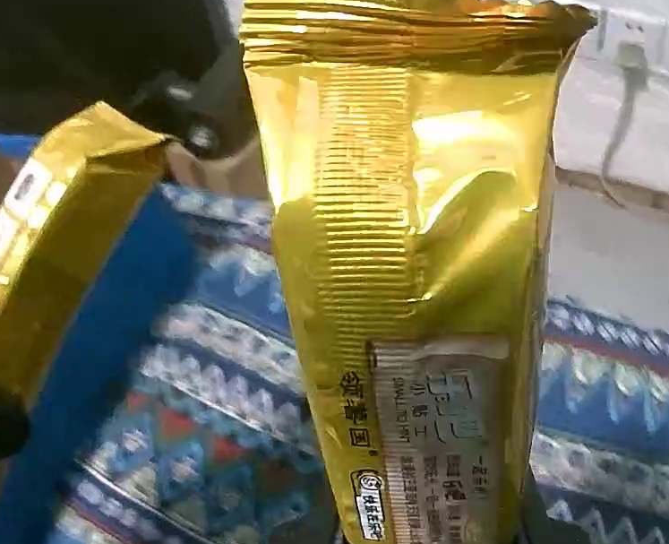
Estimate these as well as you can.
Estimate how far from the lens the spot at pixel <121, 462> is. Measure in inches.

11.5

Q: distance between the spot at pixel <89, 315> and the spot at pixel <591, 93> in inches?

27.5

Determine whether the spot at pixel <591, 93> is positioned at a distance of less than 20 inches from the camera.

no

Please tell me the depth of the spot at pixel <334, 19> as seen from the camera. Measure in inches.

2.8

